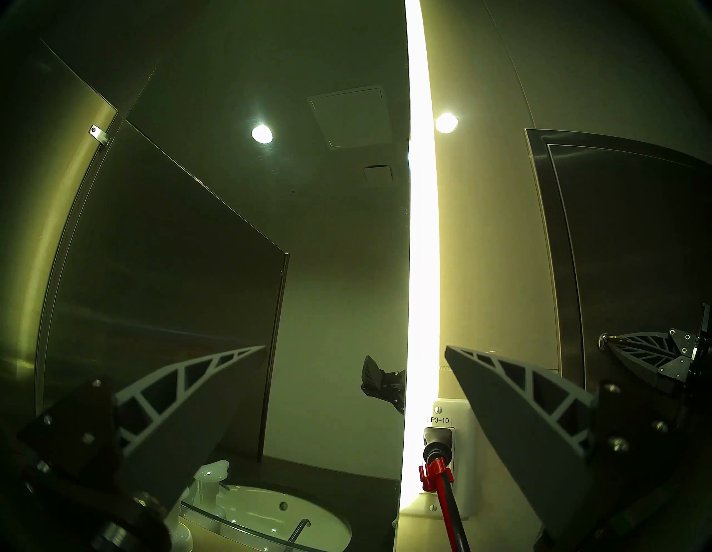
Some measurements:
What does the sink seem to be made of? The sink seems to be made of glazed ceramic.
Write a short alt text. A robot gripper's two open fingers face a wall plate beside a bright vertical light strip and a mirror in a washroom.
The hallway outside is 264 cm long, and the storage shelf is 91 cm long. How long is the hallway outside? The hallway outside is 264 cm long.
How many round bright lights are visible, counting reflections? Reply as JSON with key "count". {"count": 2}
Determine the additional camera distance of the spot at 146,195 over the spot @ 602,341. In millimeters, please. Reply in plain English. The depth gap between the spot @ 602,341 and the farther spot at 146,195 is 365 millimeters.
